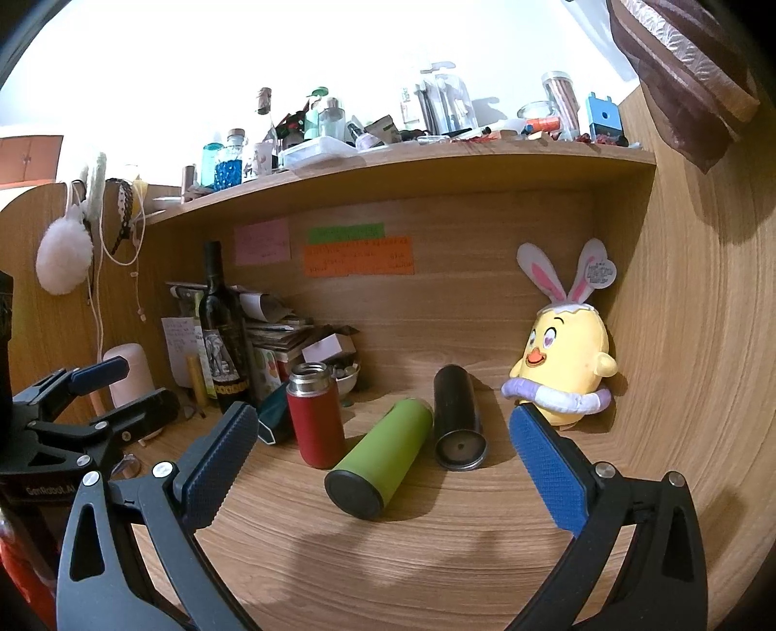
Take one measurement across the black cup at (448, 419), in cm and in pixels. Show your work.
Actual size ~ 5.7 cm
Edges: (433, 423), (478, 412)
Size in pixels = sqrt((478 - 433)**2 + (423 - 412)**2) = 46 px
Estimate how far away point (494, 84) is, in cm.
39.7
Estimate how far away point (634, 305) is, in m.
0.281
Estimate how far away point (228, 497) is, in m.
0.279
